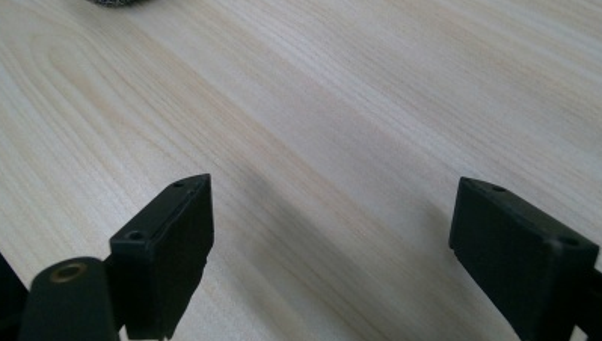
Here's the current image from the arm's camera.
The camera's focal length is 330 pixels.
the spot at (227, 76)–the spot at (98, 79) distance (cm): 6.0
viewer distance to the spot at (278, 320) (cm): 10.9
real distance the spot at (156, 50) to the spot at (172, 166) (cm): 5.6
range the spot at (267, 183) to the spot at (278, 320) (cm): 4.7
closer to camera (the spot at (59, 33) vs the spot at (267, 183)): spot at (267, 183)
